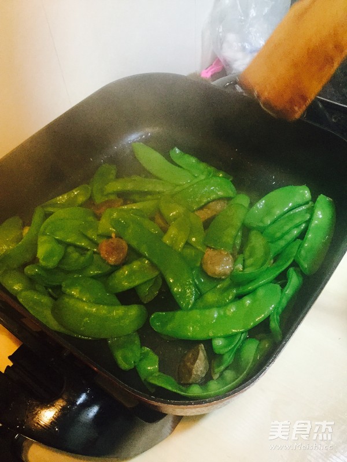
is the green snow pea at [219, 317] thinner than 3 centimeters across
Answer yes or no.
Yes
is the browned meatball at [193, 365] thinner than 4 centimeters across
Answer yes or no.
Yes
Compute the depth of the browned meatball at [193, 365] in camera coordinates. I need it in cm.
30.7
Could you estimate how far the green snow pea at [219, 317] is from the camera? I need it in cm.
31.8
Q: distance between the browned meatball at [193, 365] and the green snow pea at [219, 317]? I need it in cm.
3.4
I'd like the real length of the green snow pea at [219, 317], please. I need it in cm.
8.1
